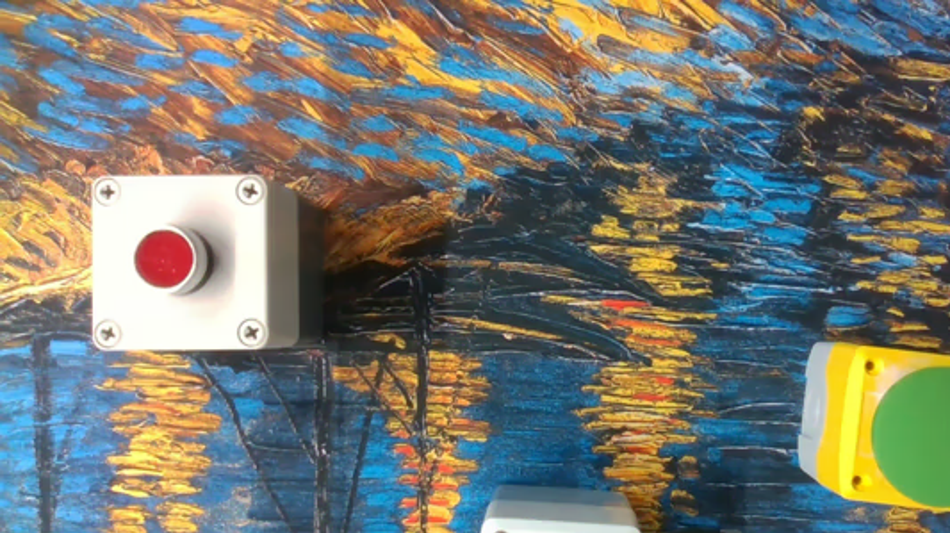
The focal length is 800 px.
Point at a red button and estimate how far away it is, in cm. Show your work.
Location: (164, 255)
Opposite edges: (136, 259), (195, 259)
Size in pixels = 195 - 136 = 59 px
Real size ≈ 2.3 cm
Distance = focal length · real size / size in pixels = 800 · 2.3 / 59 = 31.2 cm
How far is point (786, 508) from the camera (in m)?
0.427
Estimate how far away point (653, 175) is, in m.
0.426
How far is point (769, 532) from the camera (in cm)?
42.7
